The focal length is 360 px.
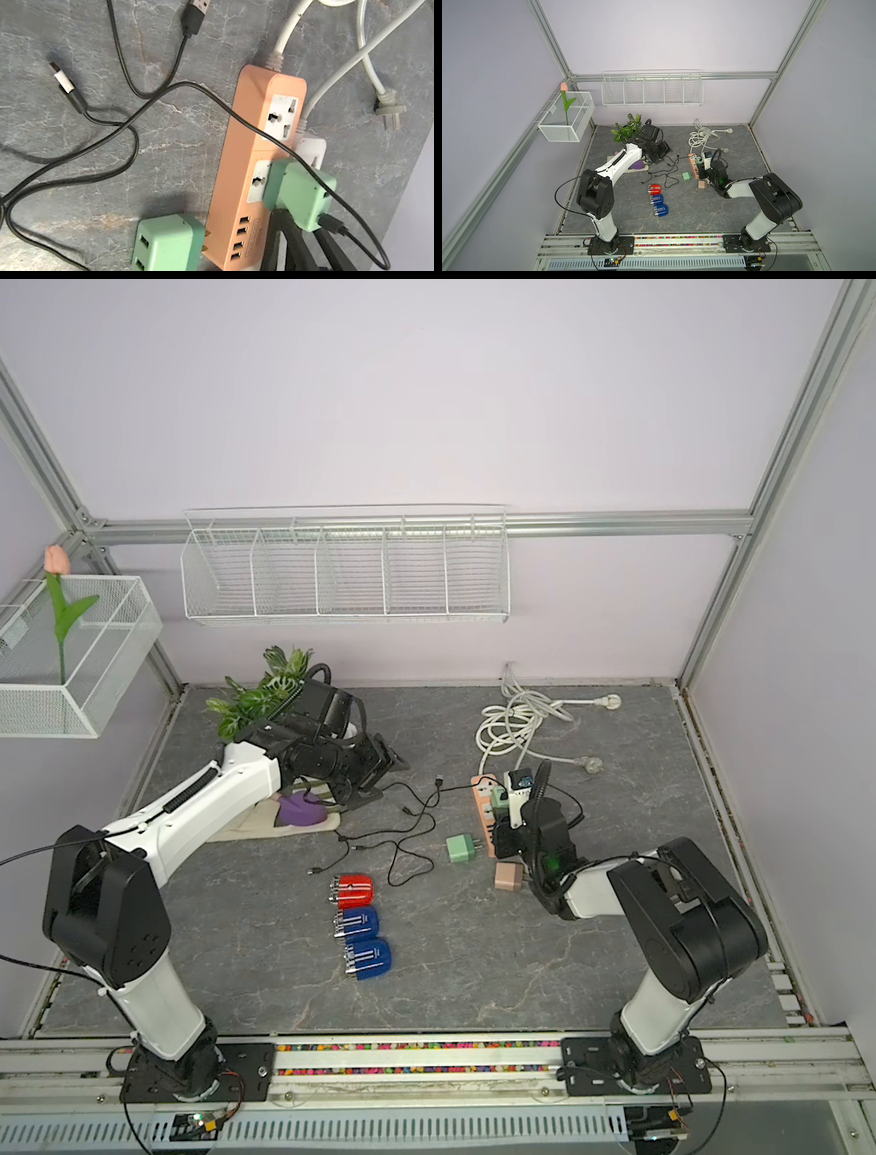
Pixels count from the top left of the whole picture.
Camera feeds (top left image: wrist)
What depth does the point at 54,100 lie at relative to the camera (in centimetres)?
20.0

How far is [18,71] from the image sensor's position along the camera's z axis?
0.606ft

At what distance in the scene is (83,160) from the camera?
0.222 metres

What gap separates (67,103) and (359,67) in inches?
12.37

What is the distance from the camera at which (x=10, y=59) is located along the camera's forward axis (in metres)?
0.181

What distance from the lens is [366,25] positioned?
386 mm

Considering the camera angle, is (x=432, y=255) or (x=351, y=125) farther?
(x=432, y=255)

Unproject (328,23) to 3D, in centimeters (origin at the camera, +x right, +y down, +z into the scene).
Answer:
(10.4, -9.7, 34.4)

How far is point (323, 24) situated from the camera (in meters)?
0.338

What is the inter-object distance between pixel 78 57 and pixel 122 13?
0.035 metres

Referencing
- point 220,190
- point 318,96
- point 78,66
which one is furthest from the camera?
point 318,96

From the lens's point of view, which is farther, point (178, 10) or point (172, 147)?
point (172, 147)

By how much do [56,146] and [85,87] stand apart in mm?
36

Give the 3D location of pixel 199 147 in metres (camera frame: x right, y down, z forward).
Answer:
(-0.013, 0.009, 0.282)

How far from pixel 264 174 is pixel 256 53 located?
3.58 inches

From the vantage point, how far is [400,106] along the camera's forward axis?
433mm

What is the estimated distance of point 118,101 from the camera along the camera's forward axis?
227 millimetres
